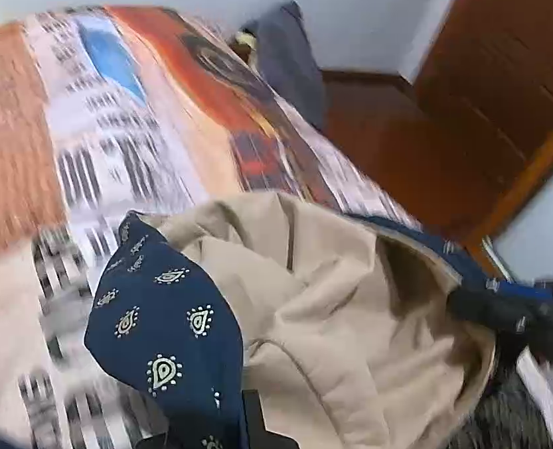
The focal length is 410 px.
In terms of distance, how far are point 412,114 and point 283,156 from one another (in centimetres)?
174.7

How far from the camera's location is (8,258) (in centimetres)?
26.5

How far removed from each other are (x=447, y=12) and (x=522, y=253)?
4.301 feet

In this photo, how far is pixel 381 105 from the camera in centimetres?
192.9

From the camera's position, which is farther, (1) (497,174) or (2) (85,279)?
(1) (497,174)

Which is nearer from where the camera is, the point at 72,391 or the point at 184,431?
the point at 184,431

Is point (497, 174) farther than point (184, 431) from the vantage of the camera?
Yes

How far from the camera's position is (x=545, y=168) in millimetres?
993

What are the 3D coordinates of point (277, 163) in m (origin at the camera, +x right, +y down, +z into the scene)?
(0.002, -0.070, 0.461)

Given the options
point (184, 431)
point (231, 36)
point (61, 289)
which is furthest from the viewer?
point (231, 36)

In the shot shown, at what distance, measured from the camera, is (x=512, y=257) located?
1.185 m

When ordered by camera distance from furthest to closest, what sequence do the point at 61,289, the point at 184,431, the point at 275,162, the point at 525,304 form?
the point at 275,162 > the point at 61,289 > the point at 525,304 > the point at 184,431

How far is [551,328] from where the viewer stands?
146 mm

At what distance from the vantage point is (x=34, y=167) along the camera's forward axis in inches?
12.07

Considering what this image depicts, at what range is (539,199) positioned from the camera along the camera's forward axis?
1067mm

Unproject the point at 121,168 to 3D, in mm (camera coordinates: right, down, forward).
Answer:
(-131, -52, 332)

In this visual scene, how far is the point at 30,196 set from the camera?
290mm

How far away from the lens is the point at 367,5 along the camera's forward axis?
1.628 meters

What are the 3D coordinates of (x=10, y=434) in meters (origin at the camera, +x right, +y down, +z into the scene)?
(-0.160, 0.122, 0.184)

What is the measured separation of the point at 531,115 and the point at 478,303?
1835 millimetres

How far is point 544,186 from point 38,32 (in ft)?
4.183

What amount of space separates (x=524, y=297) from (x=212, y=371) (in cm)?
15.1

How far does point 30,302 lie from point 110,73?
0.257m
